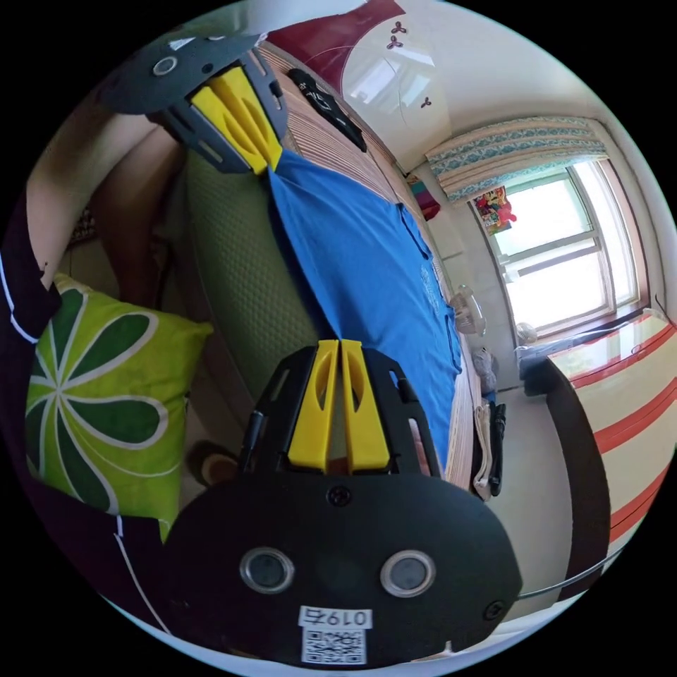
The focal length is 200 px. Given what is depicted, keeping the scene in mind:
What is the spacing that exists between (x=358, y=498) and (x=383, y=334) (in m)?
0.27

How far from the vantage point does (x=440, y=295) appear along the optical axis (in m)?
0.81

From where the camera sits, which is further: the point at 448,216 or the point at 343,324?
the point at 448,216

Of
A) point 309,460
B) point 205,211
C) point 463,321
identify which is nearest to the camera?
point 309,460

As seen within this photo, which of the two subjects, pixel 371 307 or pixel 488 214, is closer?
pixel 371 307

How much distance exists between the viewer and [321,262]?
0.24 m

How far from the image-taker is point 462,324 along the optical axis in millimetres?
1263

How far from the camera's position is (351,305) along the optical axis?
263 mm

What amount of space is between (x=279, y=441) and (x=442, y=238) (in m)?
2.56

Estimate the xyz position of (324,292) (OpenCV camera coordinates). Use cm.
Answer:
(-1.7, -6.6, 24.5)

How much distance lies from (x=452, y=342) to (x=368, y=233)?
597 millimetres

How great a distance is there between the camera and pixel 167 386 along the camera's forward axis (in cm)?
18.8

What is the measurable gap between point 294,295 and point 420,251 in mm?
650

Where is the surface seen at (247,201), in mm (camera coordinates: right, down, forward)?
(-123, -195, 213)

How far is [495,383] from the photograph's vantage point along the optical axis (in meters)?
1.96

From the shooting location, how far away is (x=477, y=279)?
191.8 cm

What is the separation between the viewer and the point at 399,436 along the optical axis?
0.07 meters

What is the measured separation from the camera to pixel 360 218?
332mm

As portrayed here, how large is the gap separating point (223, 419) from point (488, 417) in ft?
4.25

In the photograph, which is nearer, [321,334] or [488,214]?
[321,334]

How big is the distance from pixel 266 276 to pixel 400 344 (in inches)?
9.39

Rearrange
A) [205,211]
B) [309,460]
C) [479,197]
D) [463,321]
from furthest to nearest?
[479,197]
[463,321]
[205,211]
[309,460]

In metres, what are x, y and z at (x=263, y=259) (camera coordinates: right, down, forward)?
(-0.095, -0.109, 0.230)
